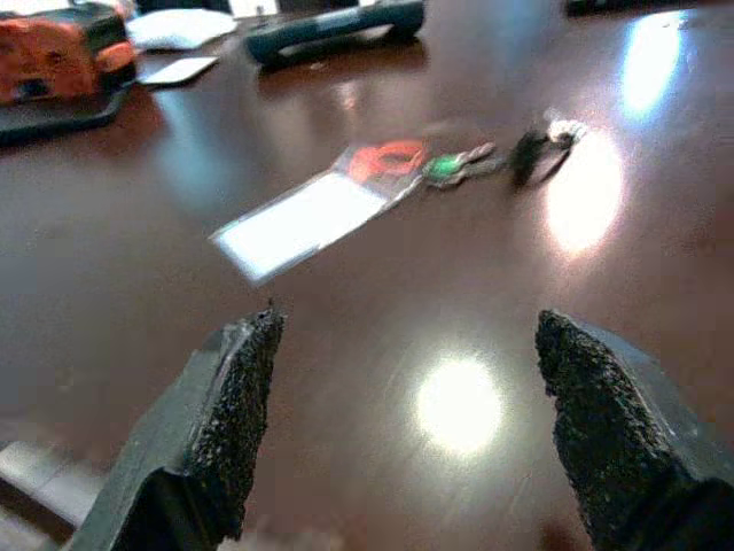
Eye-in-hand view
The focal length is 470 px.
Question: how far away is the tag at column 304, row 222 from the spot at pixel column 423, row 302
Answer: 3.8 in.

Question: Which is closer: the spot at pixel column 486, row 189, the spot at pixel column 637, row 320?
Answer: The spot at pixel column 637, row 320.

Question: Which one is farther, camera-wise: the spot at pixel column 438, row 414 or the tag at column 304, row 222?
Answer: The tag at column 304, row 222.

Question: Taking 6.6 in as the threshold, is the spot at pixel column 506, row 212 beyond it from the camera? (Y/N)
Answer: Y.

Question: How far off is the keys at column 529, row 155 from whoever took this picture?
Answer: 10.4 in.

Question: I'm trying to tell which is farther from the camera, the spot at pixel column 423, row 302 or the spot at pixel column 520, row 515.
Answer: The spot at pixel column 423, row 302.

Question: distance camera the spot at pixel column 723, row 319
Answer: 6.2 in.

